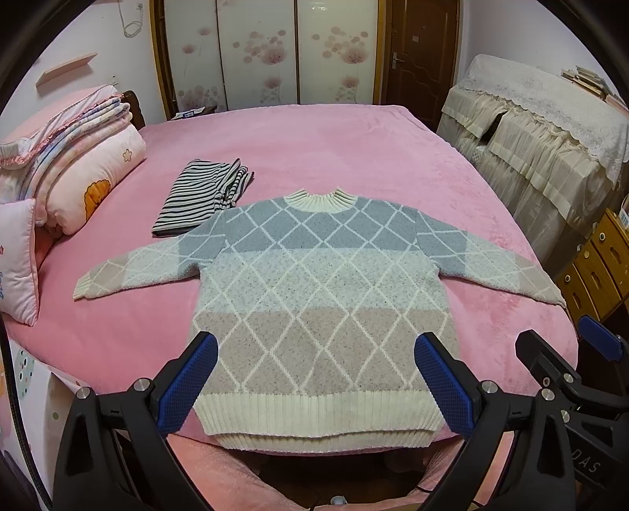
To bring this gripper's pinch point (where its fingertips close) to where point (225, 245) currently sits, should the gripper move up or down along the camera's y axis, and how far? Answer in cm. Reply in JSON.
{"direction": "up", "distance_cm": 7.8}

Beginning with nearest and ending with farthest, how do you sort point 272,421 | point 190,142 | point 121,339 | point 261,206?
point 272,421 < point 121,339 < point 261,206 < point 190,142

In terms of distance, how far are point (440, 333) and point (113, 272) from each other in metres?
0.700

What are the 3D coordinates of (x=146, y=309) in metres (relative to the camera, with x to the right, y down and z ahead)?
(-0.324, 0.084, 0.387)

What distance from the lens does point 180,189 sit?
609 mm

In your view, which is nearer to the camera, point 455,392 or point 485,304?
point 455,392

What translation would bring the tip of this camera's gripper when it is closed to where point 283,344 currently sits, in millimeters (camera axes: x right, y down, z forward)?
(-45, 83, 222)

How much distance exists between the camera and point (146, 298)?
1.322 ft

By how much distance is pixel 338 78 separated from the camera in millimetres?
1700

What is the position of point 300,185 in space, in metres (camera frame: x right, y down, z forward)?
(-0.035, -0.224, 0.643)

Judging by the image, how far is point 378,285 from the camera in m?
0.413

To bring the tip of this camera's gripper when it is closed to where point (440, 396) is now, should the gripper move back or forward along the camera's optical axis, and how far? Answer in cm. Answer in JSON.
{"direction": "back", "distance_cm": 4.8}

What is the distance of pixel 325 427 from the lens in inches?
10.94

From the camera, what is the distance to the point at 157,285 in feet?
1.387

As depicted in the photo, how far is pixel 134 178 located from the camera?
0.789 m

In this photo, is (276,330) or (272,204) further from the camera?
(272,204)

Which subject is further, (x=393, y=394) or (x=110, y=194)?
(x=110, y=194)

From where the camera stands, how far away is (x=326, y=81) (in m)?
1.729

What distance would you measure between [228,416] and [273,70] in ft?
7.928

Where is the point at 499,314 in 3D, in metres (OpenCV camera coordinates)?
(0.364, 0.094, 0.364)

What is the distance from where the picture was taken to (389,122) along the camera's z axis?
1064 millimetres

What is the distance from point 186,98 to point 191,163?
6.391ft

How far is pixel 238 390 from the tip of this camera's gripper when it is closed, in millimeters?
248

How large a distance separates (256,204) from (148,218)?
1.157 ft

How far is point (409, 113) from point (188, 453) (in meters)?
1.789

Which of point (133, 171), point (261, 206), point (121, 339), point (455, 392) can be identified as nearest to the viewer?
point (455, 392)

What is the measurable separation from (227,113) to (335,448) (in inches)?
71.29
